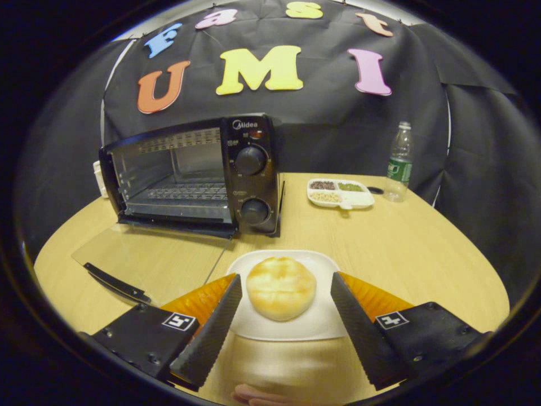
the round wooden table at (418, 254) ↔ the spot at (297, 271) distance: 22.0 cm
the spot at (412, 258) ↔ the spot at (297, 332) distance: 21.4 cm
the spot at (233, 80) ↔ the spot at (206, 304) distance: 79.5 cm
the spot at (151, 237) ↔ the spot at (413, 106) distance: 105.9 cm
the round wooden table at (418, 254) z distance from camera: 21.0 cm
the spot at (413, 106) camera distance: 49.5 cm
